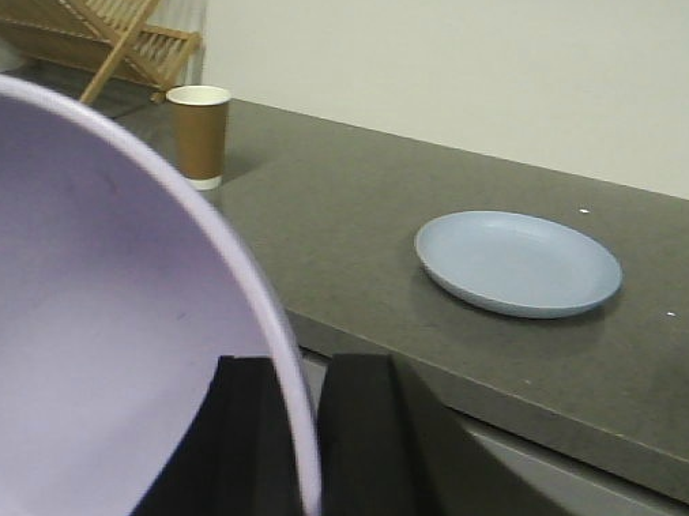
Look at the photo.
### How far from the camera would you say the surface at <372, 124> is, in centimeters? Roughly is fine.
Close to 124 cm.

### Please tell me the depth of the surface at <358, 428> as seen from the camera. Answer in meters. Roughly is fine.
Roughly 0.10 m from the viewpoint.

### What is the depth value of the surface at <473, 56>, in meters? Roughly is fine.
1.11 m or so.

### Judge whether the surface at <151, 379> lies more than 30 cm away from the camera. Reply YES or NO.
NO

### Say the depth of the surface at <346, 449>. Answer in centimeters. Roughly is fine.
I'd estimate 9 cm.

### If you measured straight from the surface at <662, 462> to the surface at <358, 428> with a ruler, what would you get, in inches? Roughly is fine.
Approximately 22 in.

